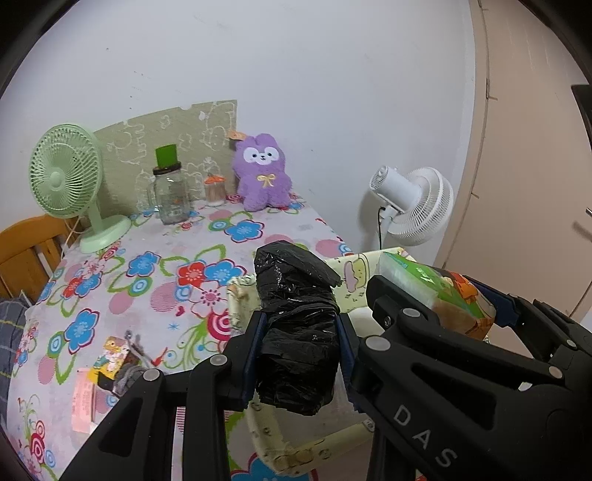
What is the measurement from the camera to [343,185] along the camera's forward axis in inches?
29.92

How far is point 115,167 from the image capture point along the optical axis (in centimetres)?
45.4

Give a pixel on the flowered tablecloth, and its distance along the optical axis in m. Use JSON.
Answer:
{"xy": [155, 281], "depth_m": 0.327}

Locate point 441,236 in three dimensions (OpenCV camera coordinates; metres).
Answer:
(0.799, -0.124, 1.089)

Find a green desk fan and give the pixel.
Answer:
(70, 177)

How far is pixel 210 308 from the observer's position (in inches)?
11.48

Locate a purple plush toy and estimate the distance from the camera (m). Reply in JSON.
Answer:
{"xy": [262, 173], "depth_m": 0.518}

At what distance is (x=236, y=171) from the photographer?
1.768 ft

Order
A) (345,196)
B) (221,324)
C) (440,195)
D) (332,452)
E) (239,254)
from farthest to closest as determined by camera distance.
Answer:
(345,196), (440,195), (239,254), (221,324), (332,452)

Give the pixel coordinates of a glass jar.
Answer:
(171, 195)

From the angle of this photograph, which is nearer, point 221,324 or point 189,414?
point 189,414

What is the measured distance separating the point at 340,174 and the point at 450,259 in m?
0.83

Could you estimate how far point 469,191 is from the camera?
0.86 metres

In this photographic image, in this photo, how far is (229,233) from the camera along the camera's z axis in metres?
0.45

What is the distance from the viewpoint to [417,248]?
1.11 m

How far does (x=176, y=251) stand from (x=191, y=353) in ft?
0.77

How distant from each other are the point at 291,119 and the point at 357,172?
0.30 metres

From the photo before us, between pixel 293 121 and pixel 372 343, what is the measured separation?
0.67 metres

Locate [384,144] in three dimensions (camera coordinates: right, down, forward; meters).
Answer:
(0.313, -0.417, 0.713)

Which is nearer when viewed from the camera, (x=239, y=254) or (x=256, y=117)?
(x=239, y=254)

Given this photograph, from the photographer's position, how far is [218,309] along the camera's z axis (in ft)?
0.95
